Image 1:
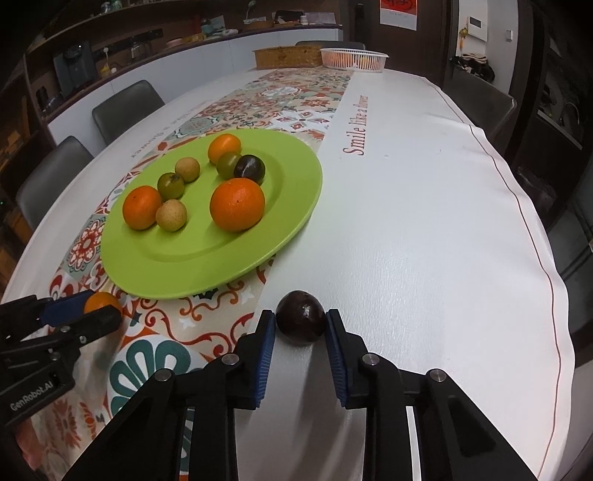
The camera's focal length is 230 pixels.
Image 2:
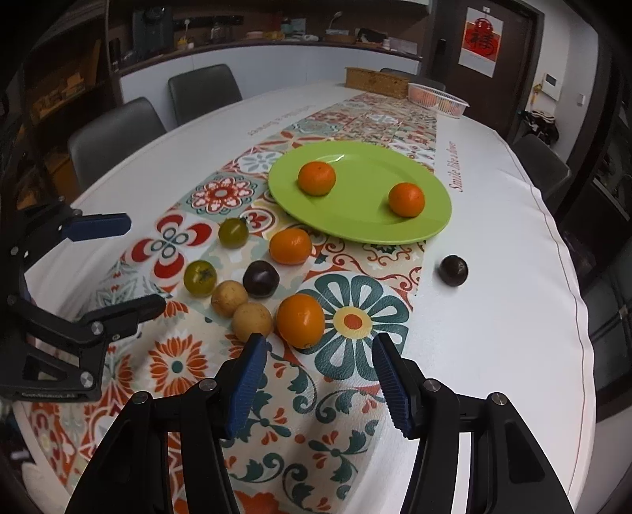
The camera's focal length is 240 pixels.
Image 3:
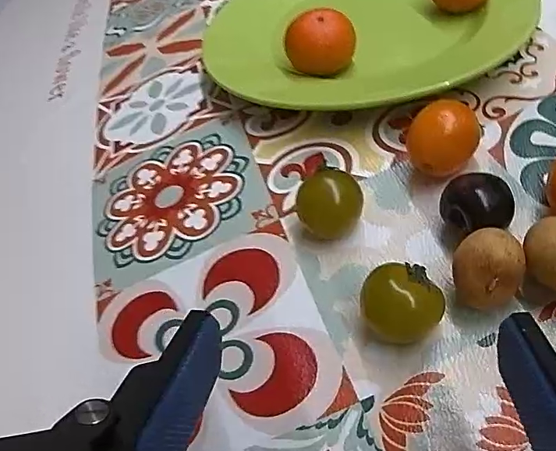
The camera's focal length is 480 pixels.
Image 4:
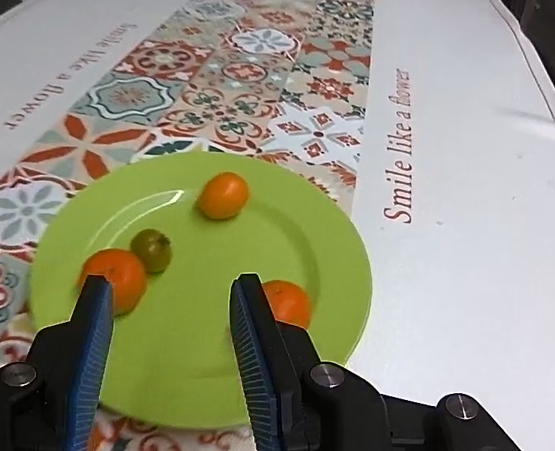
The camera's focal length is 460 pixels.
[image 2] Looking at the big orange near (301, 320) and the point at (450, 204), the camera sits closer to the big orange near (301, 320).
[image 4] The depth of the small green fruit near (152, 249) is 0.29 m.
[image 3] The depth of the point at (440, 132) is 0.19 m.
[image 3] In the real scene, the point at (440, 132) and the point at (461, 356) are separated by 0.09 m, point to point.
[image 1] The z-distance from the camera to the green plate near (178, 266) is 0.14 m.
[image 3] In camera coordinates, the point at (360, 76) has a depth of 0.25 m.
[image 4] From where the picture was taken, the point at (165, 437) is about 0.23 m away.
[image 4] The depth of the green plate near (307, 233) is 0.33 m.
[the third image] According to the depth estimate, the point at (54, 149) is 0.32 m from the camera.
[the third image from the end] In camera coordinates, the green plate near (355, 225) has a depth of 0.22 m.
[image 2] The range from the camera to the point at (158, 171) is 0.32 m.
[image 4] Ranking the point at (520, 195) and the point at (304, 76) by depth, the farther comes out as the point at (304, 76).
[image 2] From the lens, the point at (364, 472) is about 0.11 m away.
